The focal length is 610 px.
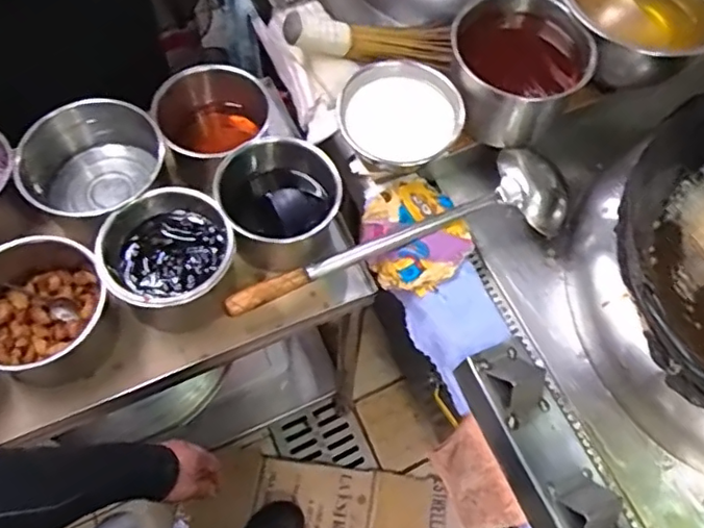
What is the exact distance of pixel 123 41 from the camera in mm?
1431

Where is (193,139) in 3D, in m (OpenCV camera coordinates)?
(-0.238, -0.189, 0.927)

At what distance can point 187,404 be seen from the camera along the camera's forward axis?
0.942 m

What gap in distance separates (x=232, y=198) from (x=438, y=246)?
0.301m

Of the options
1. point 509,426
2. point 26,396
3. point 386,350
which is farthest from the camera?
point 386,350

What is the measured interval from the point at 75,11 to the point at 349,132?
78.6 centimetres

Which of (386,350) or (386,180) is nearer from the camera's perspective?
(386,180)

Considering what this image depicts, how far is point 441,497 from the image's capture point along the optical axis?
1409 mm

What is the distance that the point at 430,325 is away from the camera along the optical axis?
0.785 meters

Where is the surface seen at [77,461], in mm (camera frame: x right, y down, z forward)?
(-251, 181, 588)

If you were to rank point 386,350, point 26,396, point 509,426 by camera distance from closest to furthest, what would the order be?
1. point 509,426
2. point 26,396
3. point 386,350

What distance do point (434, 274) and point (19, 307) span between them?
20.16 inches

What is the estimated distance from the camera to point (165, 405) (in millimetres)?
937

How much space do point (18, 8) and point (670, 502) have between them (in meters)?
1.373

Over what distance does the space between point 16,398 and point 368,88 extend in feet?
1.951

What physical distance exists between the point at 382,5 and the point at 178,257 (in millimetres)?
674

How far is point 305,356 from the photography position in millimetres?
1347

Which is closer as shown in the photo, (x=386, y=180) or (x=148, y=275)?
(x=148, y=275)

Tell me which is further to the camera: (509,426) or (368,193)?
(368,193)

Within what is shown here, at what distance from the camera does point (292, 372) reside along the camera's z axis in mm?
1355

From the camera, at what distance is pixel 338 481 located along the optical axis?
1.455m

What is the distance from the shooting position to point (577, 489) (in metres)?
0.672

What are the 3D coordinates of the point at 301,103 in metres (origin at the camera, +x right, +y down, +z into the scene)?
(-0.077, -0.248, 0.937)
